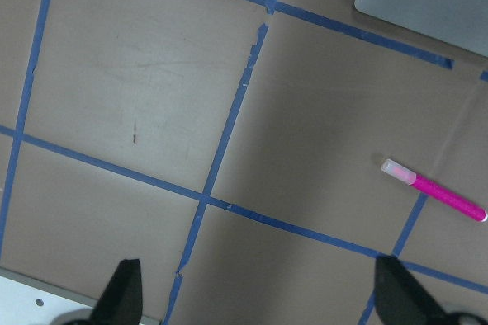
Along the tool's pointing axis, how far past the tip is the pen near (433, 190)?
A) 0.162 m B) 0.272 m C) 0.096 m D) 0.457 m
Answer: B
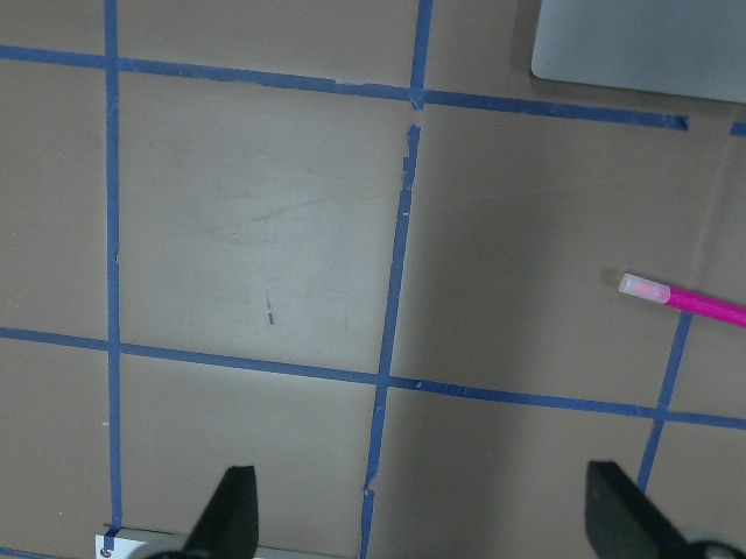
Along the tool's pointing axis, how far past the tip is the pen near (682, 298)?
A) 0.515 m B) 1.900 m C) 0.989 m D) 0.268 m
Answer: D
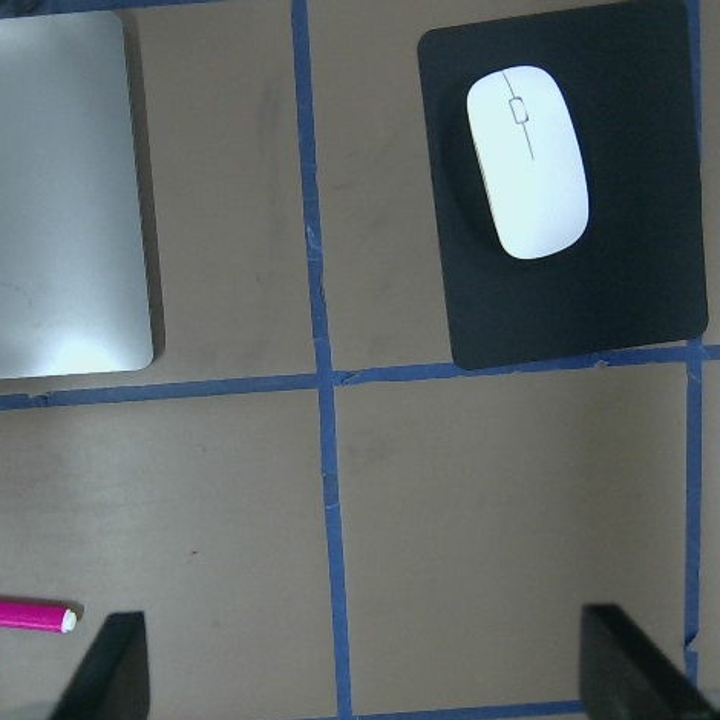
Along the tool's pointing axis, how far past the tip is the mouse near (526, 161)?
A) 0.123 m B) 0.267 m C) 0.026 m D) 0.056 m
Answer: B
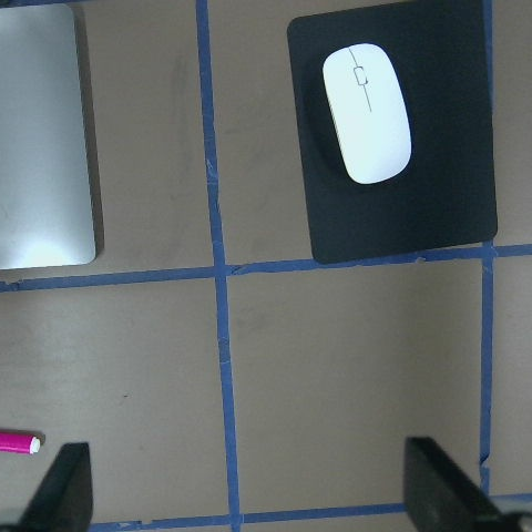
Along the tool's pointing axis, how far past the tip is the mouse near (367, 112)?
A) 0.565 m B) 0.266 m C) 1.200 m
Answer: B
